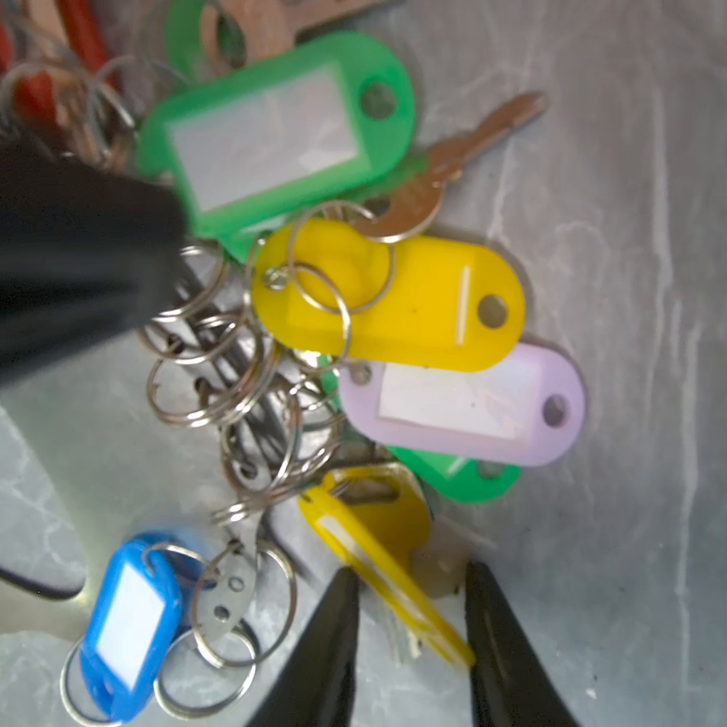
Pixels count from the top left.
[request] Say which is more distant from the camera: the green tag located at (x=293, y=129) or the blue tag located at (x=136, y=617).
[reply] The blue tag
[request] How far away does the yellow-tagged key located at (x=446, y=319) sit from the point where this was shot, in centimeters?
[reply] 7.5 centimeters
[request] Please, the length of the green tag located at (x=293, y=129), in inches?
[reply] 1.7 inches
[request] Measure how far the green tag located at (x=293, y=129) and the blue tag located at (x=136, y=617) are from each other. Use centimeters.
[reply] 11.0 centimeters
